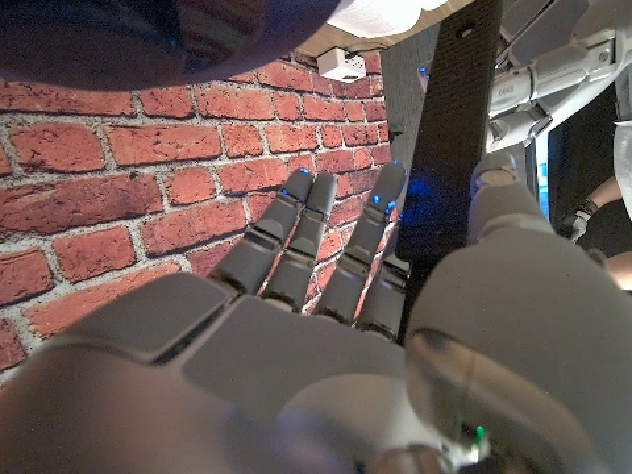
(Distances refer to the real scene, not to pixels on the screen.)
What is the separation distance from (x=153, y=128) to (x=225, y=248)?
8.50 inches

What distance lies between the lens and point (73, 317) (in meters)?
0.43

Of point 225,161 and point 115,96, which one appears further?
point 225,161

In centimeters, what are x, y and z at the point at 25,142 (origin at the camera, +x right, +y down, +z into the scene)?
(-35.3, -10.6, 41.6)

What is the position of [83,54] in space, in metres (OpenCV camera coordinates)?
(-0.059, -0.043, 0.086)

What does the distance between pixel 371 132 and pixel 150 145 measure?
0.69 m

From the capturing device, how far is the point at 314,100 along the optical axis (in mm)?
809

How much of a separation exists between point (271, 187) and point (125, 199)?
0.28 meters

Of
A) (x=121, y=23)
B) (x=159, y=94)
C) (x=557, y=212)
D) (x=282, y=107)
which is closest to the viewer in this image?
(x=121, y=23)

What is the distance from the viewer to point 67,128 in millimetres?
443

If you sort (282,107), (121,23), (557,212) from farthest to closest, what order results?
(557,212), (282,107), (121,23)

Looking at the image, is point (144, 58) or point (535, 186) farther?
point (535, 186)

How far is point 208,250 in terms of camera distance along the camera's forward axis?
0.57m

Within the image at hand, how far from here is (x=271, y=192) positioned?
0.68 meters

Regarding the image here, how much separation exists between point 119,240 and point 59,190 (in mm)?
86

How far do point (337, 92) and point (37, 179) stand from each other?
27.98 inches

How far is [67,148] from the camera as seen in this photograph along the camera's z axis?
0.44 m

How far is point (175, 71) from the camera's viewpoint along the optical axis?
0.10 metres

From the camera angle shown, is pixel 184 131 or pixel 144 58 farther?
pixel 184 131

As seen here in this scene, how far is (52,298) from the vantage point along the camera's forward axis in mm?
421

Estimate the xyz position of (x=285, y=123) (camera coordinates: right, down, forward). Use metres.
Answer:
(-0.068, -0.251, 0.725)

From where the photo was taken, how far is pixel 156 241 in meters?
0.51

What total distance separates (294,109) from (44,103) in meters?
0.46
